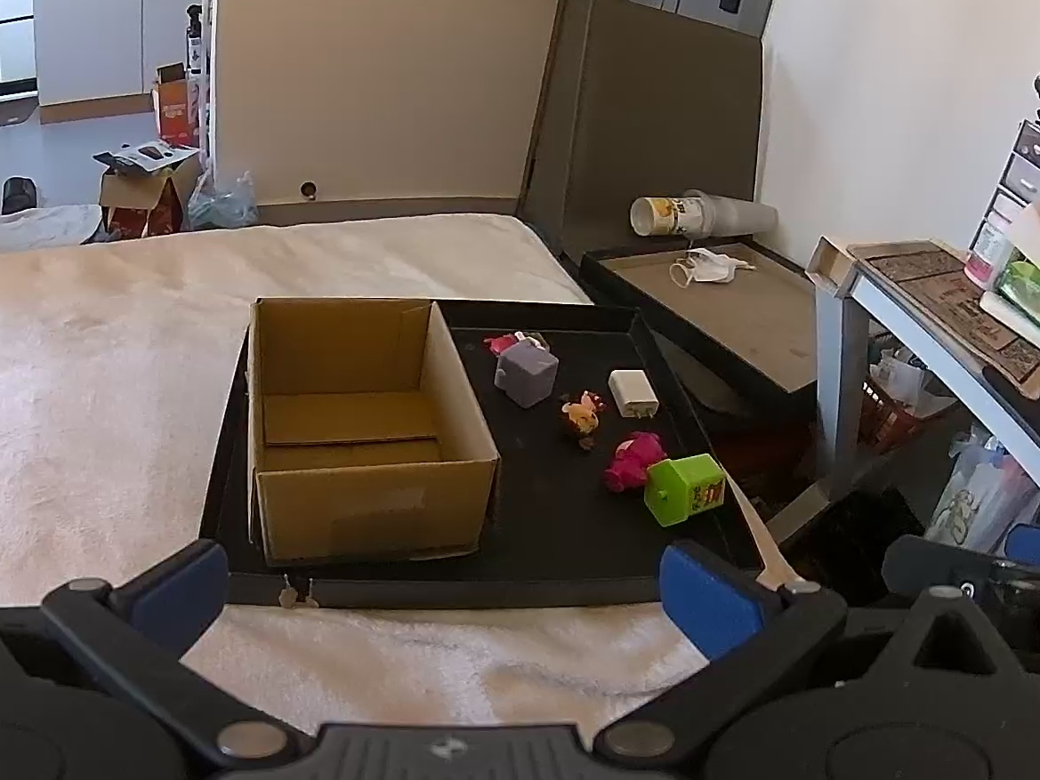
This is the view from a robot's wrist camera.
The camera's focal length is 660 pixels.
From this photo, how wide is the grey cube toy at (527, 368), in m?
I'd say 0.059 meters.
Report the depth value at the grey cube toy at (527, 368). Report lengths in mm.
It's roughly 596 millimeters from the lens.
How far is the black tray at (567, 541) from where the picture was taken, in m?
Close to 0.498 meters.
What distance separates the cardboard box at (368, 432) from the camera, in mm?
550 millimeters.
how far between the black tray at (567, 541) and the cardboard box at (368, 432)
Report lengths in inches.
Straight line: 7.3 inches.
